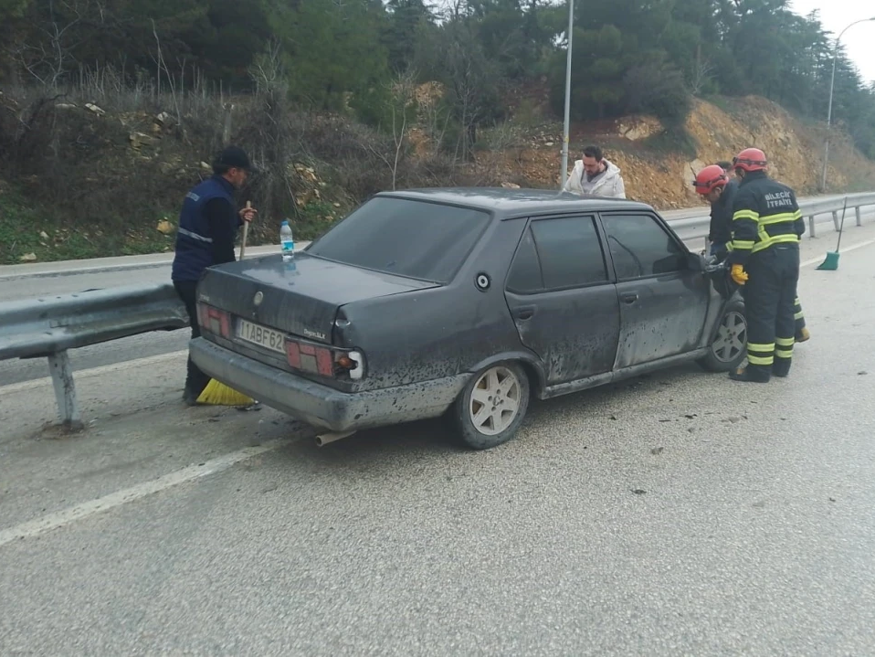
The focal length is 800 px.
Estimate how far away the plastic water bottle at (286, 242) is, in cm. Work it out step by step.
Endpoints: (284, 219), (289, 260)
Actual size ≈ 25.9 cm
Apparent size = √((289 − 284)² + (260 − 219)²) = 41 px
Distance from the camera = focal length × actual size / apparent size = 800 × 25.9 / 41 = 505.4 cm
